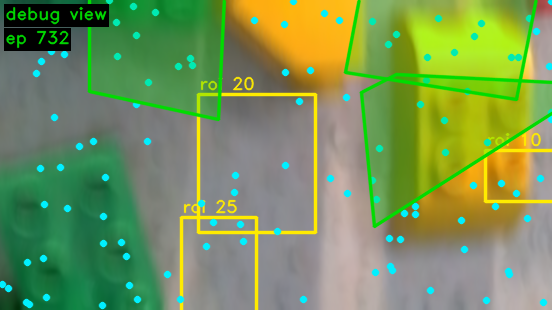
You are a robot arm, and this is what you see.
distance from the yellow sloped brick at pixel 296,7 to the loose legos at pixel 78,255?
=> ~0.076 m
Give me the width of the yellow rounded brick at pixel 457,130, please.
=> My estimate is 0.035 m.
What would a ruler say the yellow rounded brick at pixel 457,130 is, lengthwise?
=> Approximately 0.061 m.
